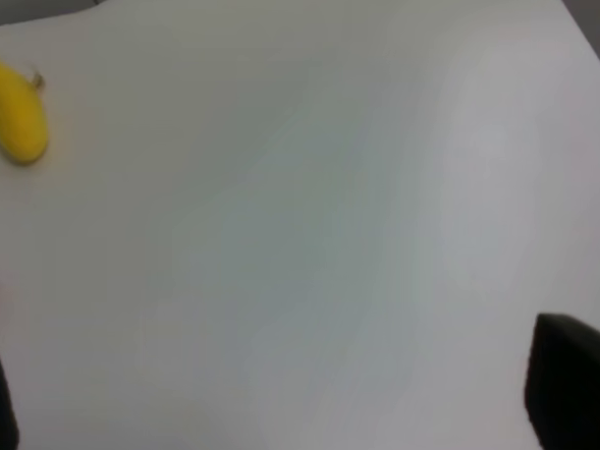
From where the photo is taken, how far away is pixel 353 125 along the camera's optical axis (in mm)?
492

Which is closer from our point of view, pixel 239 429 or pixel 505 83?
pixel 239 429

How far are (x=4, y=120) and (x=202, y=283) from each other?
20.3 centimetres

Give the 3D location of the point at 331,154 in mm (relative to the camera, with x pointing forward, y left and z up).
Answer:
(478, -24, 54)

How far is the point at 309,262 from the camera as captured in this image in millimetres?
427

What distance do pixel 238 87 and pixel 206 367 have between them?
24.5 cm

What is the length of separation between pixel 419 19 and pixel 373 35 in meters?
0.044

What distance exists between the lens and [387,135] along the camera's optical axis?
0.483 meters

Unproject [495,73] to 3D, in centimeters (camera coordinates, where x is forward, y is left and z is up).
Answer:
(51.0, -15.9, 12.3)

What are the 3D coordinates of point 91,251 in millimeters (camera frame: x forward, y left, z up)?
(446, 148, -19)

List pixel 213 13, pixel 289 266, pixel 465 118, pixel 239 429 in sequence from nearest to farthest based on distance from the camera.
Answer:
pixel 239 429 < pixel 289 266 < pixel 465 118 < pixel 213 13

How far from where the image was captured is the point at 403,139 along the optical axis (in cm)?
48.0

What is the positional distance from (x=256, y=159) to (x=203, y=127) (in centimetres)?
5.6

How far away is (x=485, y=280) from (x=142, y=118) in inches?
11.73

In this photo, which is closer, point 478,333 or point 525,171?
point 478,333

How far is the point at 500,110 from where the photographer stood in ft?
1.601

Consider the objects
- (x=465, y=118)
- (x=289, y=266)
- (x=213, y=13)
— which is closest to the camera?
(x=289, y=266)

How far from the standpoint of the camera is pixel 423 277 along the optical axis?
413 mm

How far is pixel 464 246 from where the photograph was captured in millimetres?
423

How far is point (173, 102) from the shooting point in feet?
1.712

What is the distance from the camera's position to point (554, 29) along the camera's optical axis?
534 millimetres

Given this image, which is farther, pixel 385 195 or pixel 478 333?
pixel 385 195

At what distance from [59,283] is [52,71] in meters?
0.218
